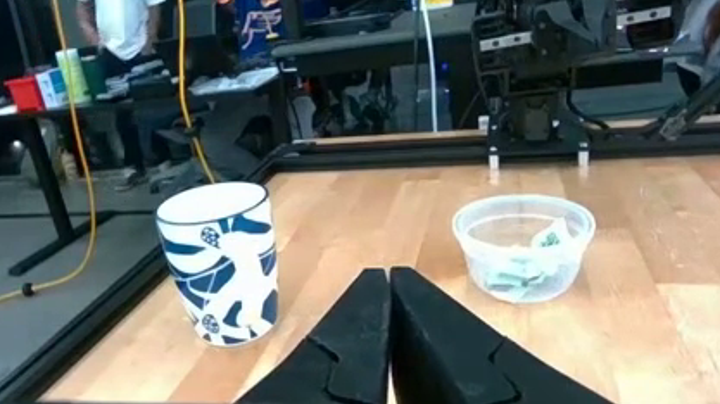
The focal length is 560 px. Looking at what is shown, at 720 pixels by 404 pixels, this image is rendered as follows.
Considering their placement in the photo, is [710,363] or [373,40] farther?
[373,40]

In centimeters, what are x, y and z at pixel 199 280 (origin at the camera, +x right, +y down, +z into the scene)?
(-11.5, 5.6, 39.3)

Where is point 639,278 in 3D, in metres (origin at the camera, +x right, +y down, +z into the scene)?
(0.219, 0.060, 0.453)

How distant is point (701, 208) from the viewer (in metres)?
0.558

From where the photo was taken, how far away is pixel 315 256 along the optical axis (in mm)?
551

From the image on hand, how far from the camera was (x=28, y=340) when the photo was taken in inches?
82.45

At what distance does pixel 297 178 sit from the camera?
2.602 feet

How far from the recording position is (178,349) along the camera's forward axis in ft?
1.385

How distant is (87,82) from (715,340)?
238.4 cm

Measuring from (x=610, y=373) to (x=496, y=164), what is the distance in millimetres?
406

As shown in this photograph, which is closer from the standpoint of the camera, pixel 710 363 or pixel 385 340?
pixel 385 340

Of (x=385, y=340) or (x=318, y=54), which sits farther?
(x=318, y=54)

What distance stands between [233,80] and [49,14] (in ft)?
7.336

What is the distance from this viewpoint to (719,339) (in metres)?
0.375

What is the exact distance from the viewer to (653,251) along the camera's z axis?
489 mm

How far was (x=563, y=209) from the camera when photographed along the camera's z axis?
1.539ft

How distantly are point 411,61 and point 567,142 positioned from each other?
0.452m

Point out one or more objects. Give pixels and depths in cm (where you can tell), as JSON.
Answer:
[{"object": "wider cup", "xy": [524, 247]}, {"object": "blue-and-white patterned cup", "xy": [218, 263], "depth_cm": 38.5}]
